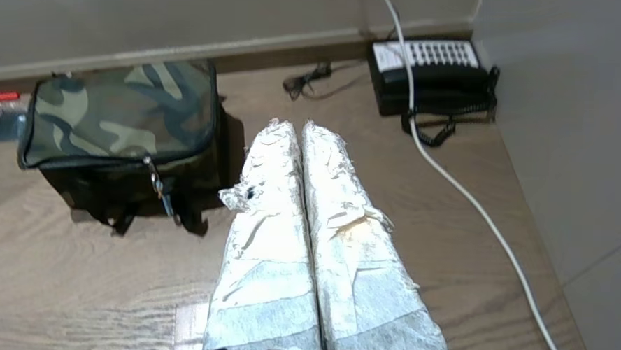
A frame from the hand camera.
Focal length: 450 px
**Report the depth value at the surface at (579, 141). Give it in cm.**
roughly 65.8 centimeters

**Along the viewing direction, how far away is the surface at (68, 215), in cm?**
roughly 79.2 centimeters

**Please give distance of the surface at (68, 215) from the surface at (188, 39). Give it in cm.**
roughly 41.4 centimeters

